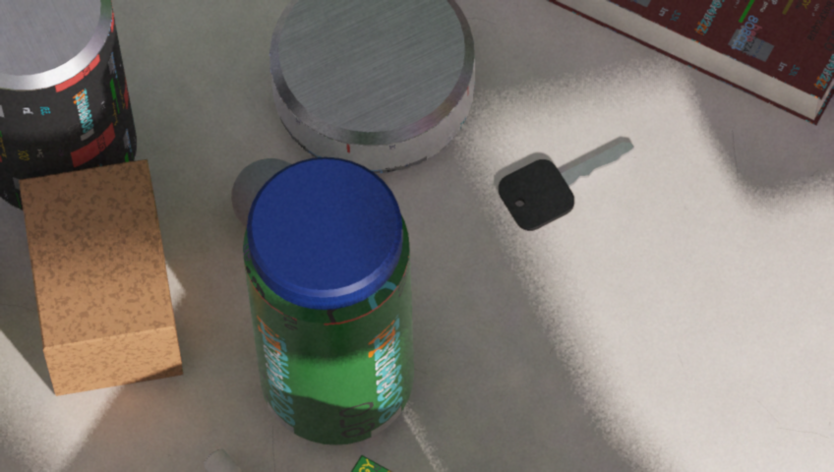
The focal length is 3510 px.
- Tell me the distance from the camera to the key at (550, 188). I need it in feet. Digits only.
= 4.8
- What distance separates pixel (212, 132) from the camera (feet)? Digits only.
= 4.8
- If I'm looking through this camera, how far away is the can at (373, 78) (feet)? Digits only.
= 4.7
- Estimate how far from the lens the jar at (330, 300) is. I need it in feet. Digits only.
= 4.2
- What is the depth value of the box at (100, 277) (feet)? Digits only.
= 4.6
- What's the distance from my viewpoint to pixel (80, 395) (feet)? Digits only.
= 4.7
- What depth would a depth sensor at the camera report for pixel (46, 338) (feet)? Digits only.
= 4.5
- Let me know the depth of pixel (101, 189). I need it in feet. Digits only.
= 4.6
